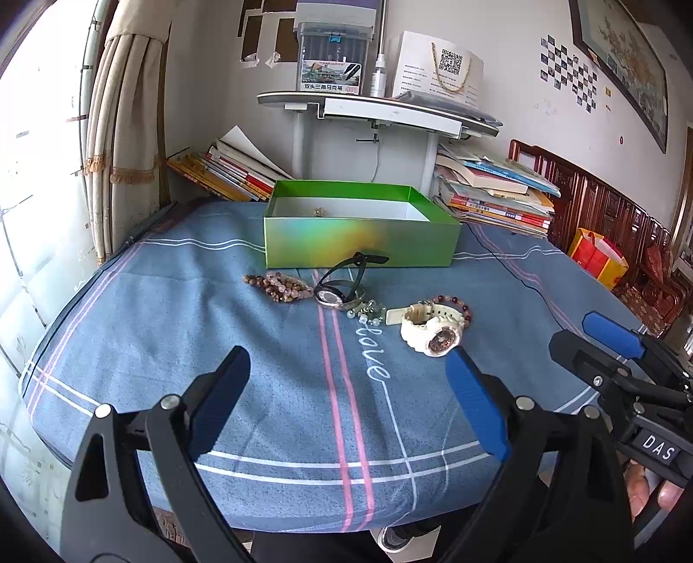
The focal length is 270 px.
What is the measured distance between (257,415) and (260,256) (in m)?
0.242

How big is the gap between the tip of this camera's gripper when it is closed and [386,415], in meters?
0.100

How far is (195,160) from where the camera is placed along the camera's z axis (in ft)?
1.627

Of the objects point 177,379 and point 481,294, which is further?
point 481,294

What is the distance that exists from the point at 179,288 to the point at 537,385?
0.430m

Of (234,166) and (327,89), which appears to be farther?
(234,166)

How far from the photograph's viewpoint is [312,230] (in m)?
0.327

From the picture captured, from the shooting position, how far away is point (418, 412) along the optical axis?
7.51 inches

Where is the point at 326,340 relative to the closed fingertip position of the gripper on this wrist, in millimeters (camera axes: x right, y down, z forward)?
(-18, 29, 122)

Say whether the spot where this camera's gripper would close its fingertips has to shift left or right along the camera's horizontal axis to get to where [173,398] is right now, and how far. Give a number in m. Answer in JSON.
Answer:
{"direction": "left", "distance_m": 0.055}

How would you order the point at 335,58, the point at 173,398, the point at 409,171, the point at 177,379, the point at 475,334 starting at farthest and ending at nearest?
the point at 409,171
the point at 335,58
the point at 475,334
the point at 177,379
the point at 173,398

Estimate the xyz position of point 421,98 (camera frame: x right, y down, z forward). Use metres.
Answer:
(0.146, -0.339, 0.417)

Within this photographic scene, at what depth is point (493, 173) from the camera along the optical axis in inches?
19.54

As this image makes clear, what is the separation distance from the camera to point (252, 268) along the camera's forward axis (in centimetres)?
34.1

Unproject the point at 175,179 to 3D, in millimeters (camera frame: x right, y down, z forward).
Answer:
(-397, -221, 499)

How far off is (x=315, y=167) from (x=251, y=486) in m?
0.710

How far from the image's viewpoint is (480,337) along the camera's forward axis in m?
0.269

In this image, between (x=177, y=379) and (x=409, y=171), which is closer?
(x=177, y=379)

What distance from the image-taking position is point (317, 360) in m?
0.230

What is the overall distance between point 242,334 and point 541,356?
335mm

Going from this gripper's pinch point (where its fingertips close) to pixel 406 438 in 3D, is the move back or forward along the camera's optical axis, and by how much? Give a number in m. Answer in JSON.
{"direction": "forward", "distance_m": 0.039}

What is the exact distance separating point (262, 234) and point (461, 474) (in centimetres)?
42.5

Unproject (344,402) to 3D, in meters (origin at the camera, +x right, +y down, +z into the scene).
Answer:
(-0.001, 0.102, 0.195)

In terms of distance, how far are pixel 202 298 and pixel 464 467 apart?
0.312 m

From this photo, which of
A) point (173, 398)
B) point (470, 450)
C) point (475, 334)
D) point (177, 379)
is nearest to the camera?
point (173, 398)

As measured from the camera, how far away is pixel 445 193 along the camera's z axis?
2.047 feet

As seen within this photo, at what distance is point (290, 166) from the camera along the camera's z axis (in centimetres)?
66.3
